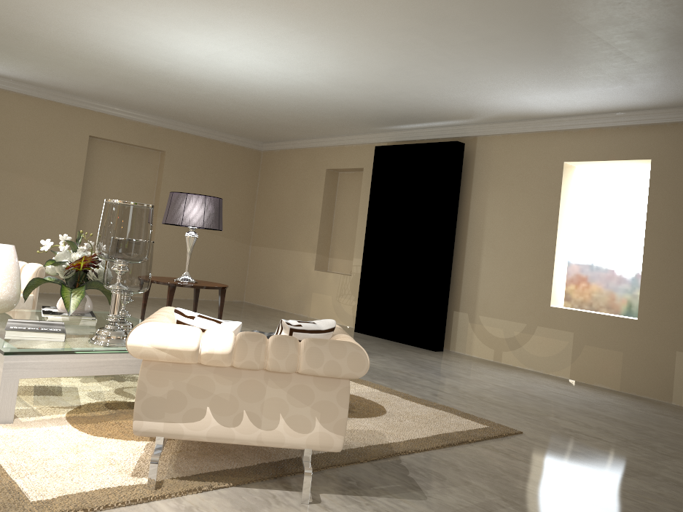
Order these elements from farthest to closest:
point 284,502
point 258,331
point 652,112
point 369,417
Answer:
1. point 652,112
2. point 369,417
3. point 258,331
4. point 284,502

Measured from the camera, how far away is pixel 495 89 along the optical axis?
5.31 meters

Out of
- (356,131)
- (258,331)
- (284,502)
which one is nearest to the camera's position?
(284,502)

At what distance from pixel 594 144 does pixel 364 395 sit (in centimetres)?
329

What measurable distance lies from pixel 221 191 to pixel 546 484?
23.0 ft

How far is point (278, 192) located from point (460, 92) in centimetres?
412

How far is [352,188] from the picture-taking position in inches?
329

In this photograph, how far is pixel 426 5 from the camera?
3704 mm

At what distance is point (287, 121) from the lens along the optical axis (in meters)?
7.67

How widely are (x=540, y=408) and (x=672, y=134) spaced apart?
8.52 feet

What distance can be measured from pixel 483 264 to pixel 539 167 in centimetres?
110

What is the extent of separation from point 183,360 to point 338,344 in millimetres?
545

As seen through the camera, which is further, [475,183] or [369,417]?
[475,183]

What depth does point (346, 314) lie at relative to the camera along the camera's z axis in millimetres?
7902

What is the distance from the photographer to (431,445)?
124 inches

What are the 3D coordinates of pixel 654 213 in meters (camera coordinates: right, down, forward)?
(2.58, -0.35, 5.35)

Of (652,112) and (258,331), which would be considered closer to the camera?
(258,331)

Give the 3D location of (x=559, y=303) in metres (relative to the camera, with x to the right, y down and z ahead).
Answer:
(2.02, 0.43, 6.07)

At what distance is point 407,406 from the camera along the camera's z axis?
3893 millimetres

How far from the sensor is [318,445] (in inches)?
92.6

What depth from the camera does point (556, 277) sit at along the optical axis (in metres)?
6.01

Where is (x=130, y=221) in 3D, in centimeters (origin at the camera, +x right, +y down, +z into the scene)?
(-99, -16, 301)

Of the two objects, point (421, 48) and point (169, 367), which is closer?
point (169, 367)
